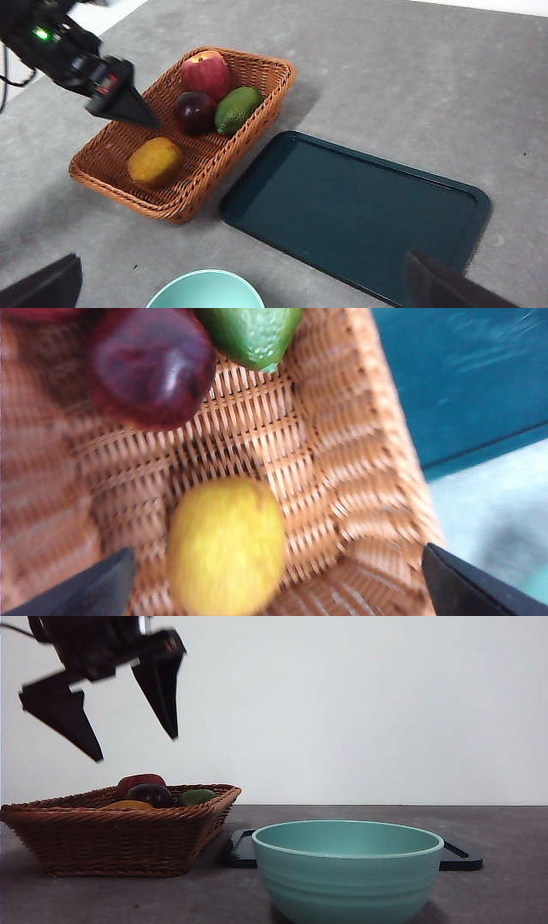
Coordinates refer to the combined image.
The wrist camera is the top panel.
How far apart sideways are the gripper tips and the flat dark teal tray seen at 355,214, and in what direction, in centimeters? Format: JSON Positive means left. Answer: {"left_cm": -12.5}
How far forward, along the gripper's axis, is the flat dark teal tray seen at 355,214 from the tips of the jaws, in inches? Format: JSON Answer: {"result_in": 13.0}
